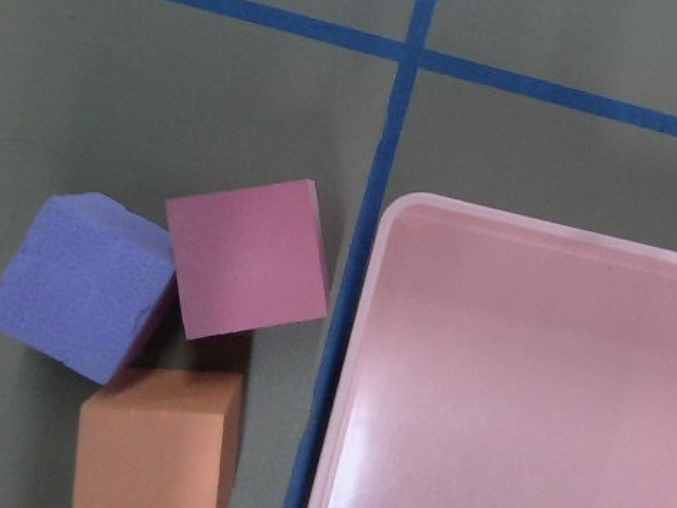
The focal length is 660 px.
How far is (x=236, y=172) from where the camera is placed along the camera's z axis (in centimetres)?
33.6

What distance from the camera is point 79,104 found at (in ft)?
1.09

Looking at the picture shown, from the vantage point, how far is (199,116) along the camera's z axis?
333 mm

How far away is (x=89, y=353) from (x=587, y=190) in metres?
0.25

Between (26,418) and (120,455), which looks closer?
(120,455)

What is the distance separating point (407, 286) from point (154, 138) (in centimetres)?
14.7

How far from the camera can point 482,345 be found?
345mm

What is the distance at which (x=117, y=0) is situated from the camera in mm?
327

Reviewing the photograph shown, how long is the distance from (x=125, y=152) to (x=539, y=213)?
212 millimetres

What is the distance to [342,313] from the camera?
1.130ft

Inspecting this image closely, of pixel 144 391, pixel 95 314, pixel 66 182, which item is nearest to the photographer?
pixel 95 314

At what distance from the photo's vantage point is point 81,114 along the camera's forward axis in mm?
333

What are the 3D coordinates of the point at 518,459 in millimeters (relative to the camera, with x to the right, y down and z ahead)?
(95, 109, 352)

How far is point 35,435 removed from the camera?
351mm

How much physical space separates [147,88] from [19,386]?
16.3 cm

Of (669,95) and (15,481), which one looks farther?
(15,481)

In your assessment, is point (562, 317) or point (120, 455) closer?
point (120, 455)

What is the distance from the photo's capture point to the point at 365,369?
13.64 inches

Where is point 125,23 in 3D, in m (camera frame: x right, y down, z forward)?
(-0.104, -0.113, 0.328)

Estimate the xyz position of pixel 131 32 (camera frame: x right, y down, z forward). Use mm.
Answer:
(-101, -109, 328)

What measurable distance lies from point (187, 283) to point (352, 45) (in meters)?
0.14

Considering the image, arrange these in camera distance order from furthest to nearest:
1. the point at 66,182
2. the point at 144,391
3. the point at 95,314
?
the point at 66,182
the point at 144,391
the point at 95,314

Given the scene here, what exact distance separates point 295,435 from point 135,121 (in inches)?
7.05
